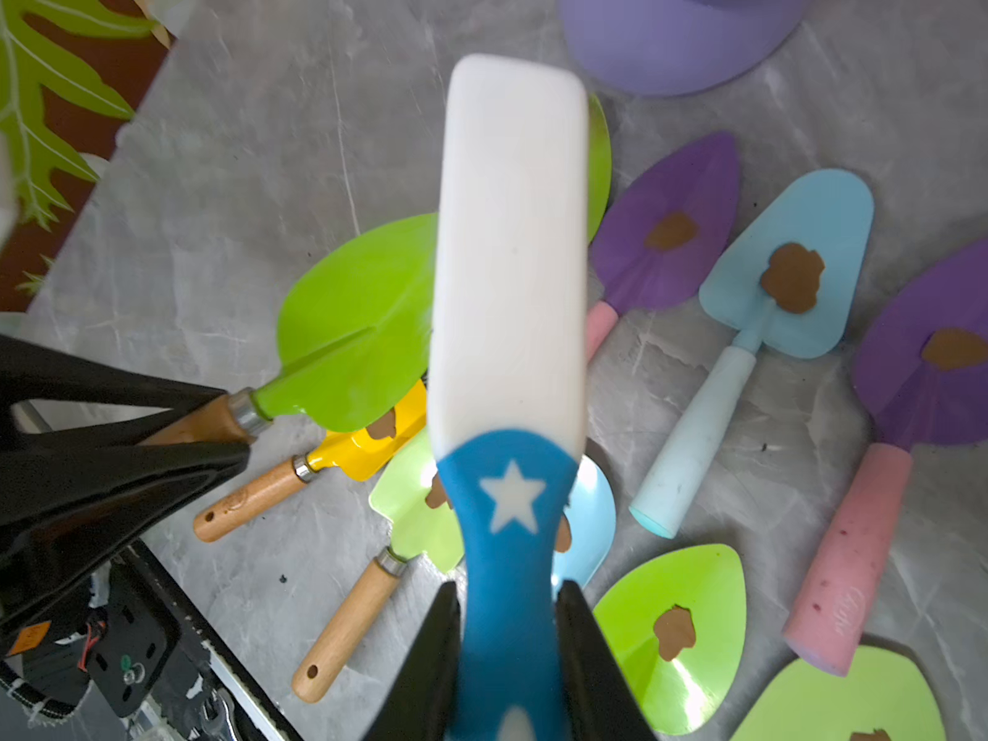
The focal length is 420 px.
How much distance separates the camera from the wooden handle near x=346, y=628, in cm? Close to 25 cm.
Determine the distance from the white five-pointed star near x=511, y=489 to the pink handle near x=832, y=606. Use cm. About 19 cm.
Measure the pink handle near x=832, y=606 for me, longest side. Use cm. It comes to about 10 cm.
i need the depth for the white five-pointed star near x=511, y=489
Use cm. It's about 8 cm away.
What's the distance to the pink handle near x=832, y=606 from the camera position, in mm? The camera is 183 mm from the pink handle near x=832, y=606.
